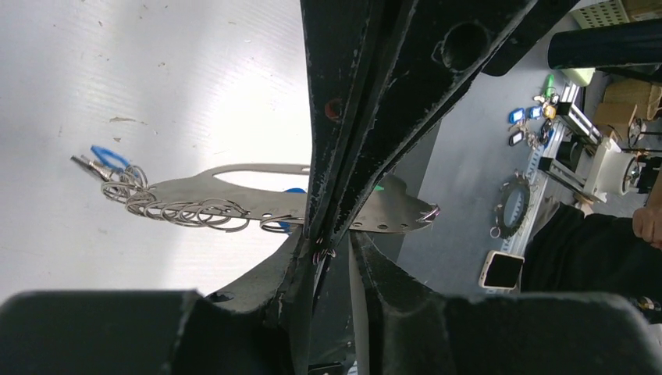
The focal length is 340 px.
| camera depth of the point at (314, 183) | 0.103 m |
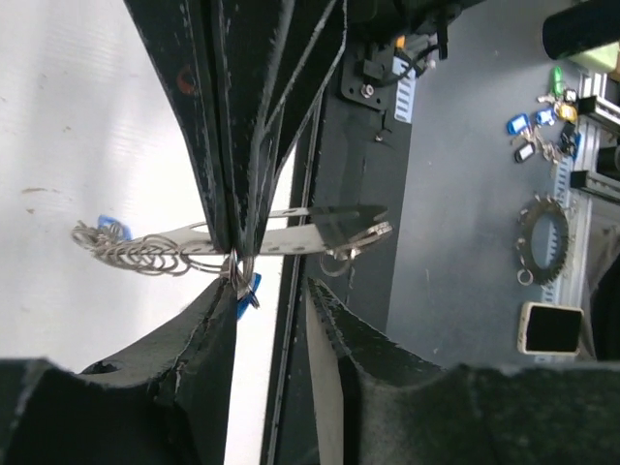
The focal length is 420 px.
| camera depth of the point at (345, 412) | 0.065 m |
